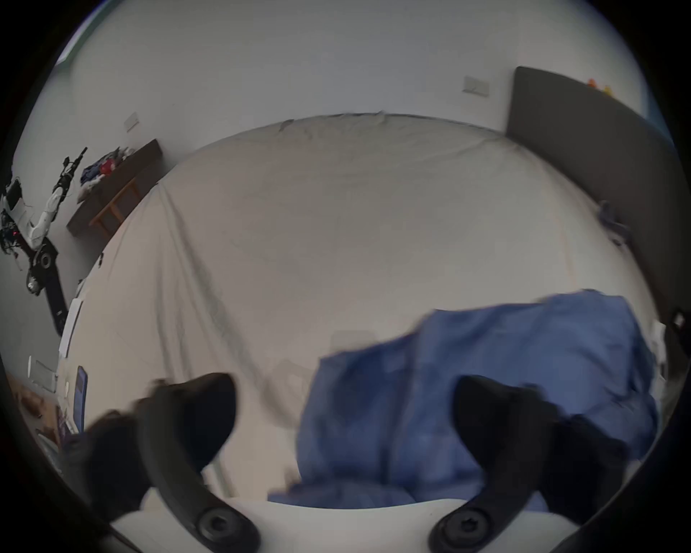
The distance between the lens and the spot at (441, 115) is 81.0 centimeters.
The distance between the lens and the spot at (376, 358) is 17.6 centimeters.
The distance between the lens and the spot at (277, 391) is 16.8 centimeters.
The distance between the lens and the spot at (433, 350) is 16.6 centimeters.
